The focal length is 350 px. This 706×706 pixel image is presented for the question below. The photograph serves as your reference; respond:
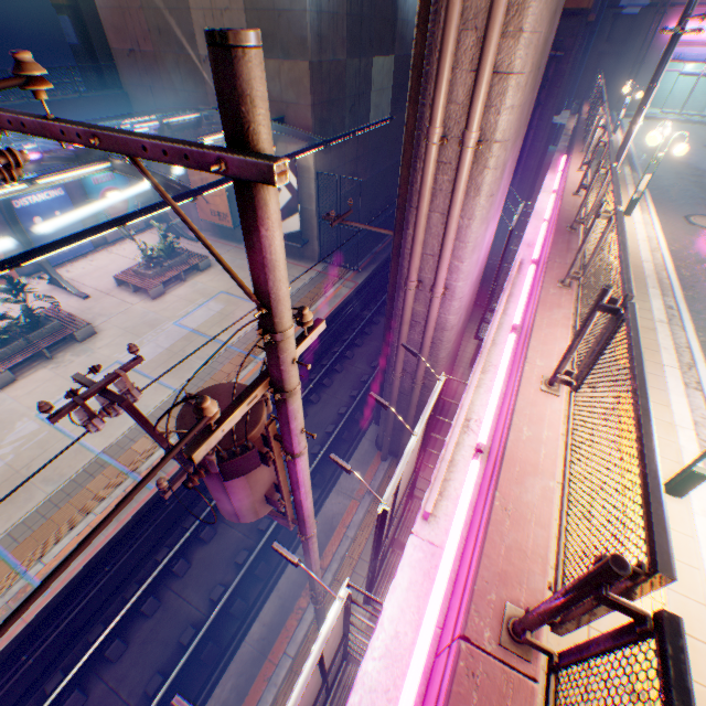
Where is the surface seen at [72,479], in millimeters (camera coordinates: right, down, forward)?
(-8314, 3740, 10453)

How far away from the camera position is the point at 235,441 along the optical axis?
3.12 m

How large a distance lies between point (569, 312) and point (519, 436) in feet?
8.57

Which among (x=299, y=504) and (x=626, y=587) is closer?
(x=626, y=587)

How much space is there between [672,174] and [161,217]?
91.8ft

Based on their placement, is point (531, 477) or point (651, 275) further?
point (651, 275)

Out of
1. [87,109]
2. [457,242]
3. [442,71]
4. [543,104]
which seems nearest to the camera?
[442,71]

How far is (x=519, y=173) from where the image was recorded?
1573 centimetres

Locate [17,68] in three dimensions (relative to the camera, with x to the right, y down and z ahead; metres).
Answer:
(-1.59, -1.35, 1.67)

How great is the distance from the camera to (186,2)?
1534 centimetres

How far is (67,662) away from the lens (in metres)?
8.38

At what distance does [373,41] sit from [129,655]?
85.6 feet

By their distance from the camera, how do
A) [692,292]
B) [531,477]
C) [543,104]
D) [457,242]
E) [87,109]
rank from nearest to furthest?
[531,477], [457,242], [692,292], [543,104], [87,109]

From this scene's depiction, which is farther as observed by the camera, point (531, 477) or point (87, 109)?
point (87, 109)

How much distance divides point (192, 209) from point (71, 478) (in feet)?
58.9

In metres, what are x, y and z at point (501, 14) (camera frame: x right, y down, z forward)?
(1.75, -3.99, 4.17)

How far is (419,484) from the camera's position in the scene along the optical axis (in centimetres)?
1059

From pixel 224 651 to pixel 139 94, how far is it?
25.5m

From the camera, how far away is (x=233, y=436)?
329 centimetres

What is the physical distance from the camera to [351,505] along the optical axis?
397 inches

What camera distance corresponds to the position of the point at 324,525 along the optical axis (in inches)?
380

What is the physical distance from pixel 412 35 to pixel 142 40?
15.2 meters

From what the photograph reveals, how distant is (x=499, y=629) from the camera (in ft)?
7.75
